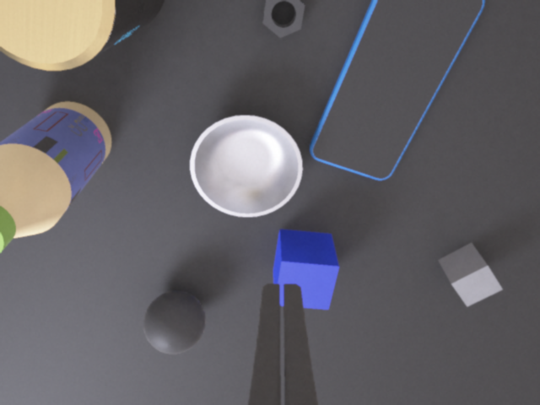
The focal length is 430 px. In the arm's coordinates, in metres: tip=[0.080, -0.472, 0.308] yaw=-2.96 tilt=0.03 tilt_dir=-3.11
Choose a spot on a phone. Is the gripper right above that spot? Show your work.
Phone: pixel (391, 82)
Spot straight below the gripper: (272, 101)
Offset right in the picture ≈ 0.085 m
Offset up in the picture ≈ 0.015 m
Picture right, in the arm's axes = (cos(yaw), sin(yaw)) = (cos(-2.96), sin(-2.96)) = (-0.984, -0.181)
Picture up, in the arm's axes = (-sin(yaw), cos(yaw)) = (0.181, -0.984)
Move = offset right * picture right + offset up * picture up = 0.085 * (-0.984, -0.181) + 0.015 * (0.181, -0.984) = (-0.081, -0.030) m
New position = tip + move = (0.080, -0.472) + (-0.081, -0.030) = (-0.001, -0.502) m
Length of the move = sqrt((-0.081)^2 + (-0.030)^2) = 0.086 m
Lined up (within 0.02 m)? 0.086 >= 0.02, so no
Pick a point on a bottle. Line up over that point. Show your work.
Bottle: pixel (48, 167)
Spot straight below the gripper: (272, 101)
Offset right in the picture ≈ -0.134 m
Offset up in the picture ≈ -0.008 m
Picture right, in the arm's axes = (cos(yaw), sin(yaw)) = (cos(-2.96), sin(-2.96)) = (-0.984, -0.181)
Picture up, in the arm's axes = (-sin(yaw), cos(yaw)) = (0.181, -0.984)
Move = offset right * picture right + offset up * picture up = -0.134 * (-0.984, -0.181) + (-0.008) * (0.181, -0.984) = (0.130, 0.032) m
New position = tip + move = (0.080, -0.472) + (0.130, 0.032) = (0.210, -0.440) m
Length of the move = sqrt(0.130^2 + 0.032^2) = 0.134 m
Already lined up (within 0.02 m)? 0.134 >= 0.02, so no
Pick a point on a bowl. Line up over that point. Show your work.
Bowl: pixel (245, 165)
Spot straight below the gripper: (272, 101)
Offset right in the picture ≈ -0.023 m
Offset up in the picture ≈ -0.051 m
Picture right, in the arm's axes = (cos(yaw), sin(yaw)) = (cos(-2.96), sin(-2.96)) = (-0.984, -0.181)
Picture up, in the arm's axes = (-sin(yaw), cos(yaw)) = (0.181, -0.984)
Move = offset right * picture right + offset up * picture up = -0.023 * (-0.984, -0.181) + (-0.051) * (0.181, -0.984) = (0.013, 0.054) m
New position = tip + move = (0.080, -0.472) + (0.013, 0.054) = (0.093, -0.418) m
Length of the move = sqrt(0.013^2 + 0.054^2) = 0.056 m
Already lined up (within 0.02 m)? 0.056 >= 0.02, so no
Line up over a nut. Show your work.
Nut: pixel (283, 28)
Spot straight below the gripper: (272, 101)
Offset right in the picture ≈ 0.008 m
Offset up in the picture ≈ 0.054 m
Picture right, in the arm's axes = (cos(yaw), sin(yaw)) = (cos(-2.96), sin(-2.96)) = (-0.984, -0.181)
Picture up, in the arm's axes = (-sin(yaw), cos(yaw)) = (0.181, -0.984)
Move = offset right * picture right + offset up * picture up = 0.008 * (-0.984, -0.181) + 0.054 * (0.181, -0.984) = (0.002, -0.055) m
New position = tip + move = (0.080, -0.472) + (0.002, -0.055) = (0.082, -0.527) m
Length of the move = sqrt(0.002^2 + (-0.055)^2) = 0.055 m
Already lined up (within 0.02 m)? 0.055 >= 0.02, so no
